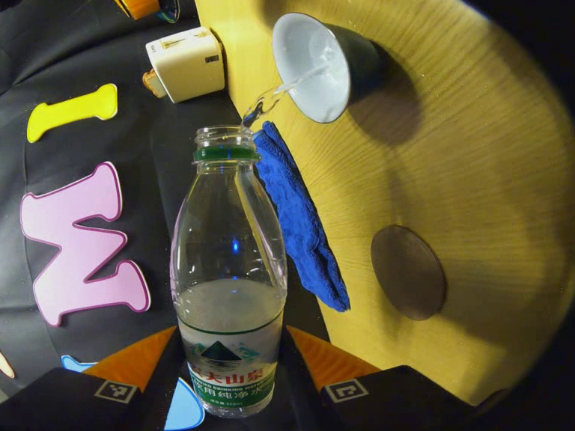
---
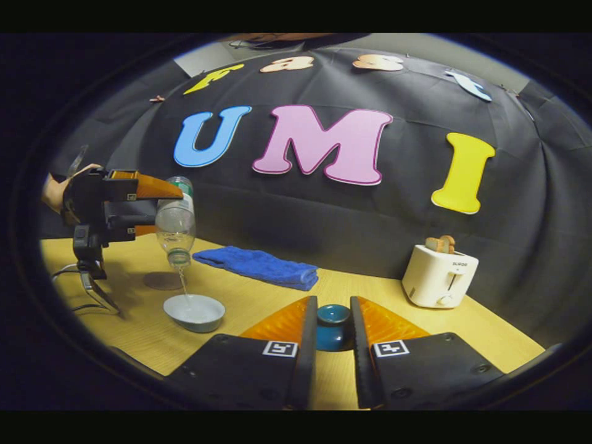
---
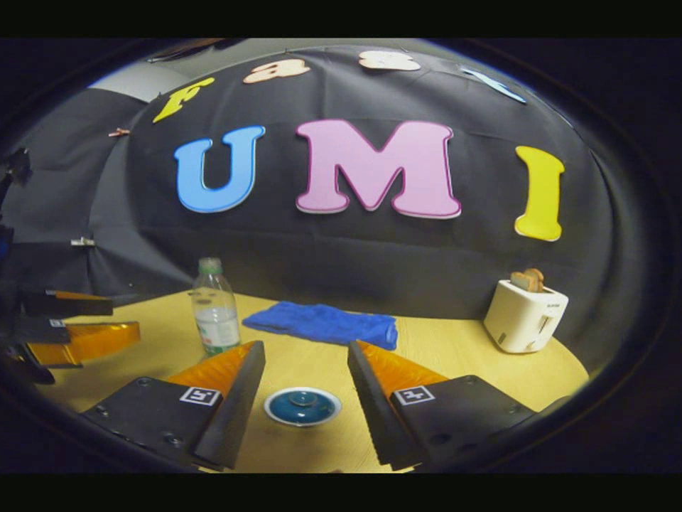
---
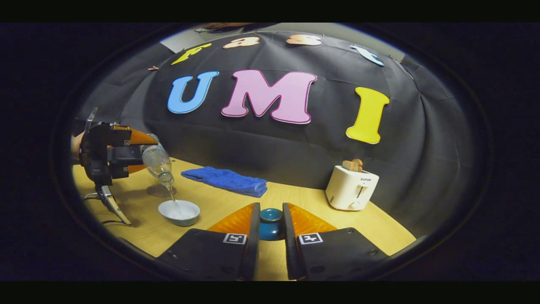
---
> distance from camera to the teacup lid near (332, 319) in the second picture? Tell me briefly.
11.0 cm, roughly.
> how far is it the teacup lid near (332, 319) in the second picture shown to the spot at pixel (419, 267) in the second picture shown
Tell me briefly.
Somewhere around 37.1 cm.
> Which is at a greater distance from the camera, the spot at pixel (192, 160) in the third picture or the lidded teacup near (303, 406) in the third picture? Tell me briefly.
The spot at pixel (192, 160) in the third picture.
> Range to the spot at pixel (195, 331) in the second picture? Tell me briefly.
About 16.7 cm from the camera.
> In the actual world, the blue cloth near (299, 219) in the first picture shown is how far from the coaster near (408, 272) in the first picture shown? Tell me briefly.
Best guess: 21.8 cm.
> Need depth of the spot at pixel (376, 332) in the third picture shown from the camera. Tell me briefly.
Maybe 43.6 cm.
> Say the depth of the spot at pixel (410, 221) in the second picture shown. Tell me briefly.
Depth: 44.9 cm.
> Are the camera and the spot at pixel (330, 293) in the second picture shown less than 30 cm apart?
no
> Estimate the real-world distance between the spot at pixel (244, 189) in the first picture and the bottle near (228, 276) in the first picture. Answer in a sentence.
It comes to 4.2 cm.
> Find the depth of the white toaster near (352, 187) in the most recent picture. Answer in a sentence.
I'd estimate 31.6 cm.
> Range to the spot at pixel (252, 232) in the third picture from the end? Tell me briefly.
57.6 cm, roughly.
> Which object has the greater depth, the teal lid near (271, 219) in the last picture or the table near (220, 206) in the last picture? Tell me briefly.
Farther: the table
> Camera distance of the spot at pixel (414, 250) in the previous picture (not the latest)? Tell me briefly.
47.8 cm, roughly.
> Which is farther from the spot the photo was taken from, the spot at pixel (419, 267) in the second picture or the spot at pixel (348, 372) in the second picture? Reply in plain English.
The spot at pixel (419, 267) in the second picture, I'd say.
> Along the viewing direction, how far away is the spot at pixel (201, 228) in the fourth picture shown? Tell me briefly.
Looks like 18.5 cm.
